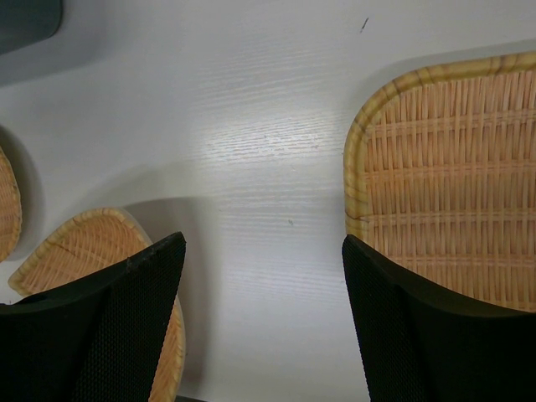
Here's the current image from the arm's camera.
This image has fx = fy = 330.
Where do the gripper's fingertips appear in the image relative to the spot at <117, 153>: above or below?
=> In the image, the gripper's fingertips are below the spot at <117, 153>.
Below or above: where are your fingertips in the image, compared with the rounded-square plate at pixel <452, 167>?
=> The fingertips appear below the rounded-square plate at pixel <452, 167> in the image.
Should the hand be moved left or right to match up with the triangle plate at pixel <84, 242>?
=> Left, no doubt.
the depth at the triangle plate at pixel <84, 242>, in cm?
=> Approximately 33.8 centimetres.
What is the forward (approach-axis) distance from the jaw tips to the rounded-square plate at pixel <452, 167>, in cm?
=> Around 7.7 centimetres to go.
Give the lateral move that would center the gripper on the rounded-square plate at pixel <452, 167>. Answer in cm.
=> It's 12.4 centimetres to the right.
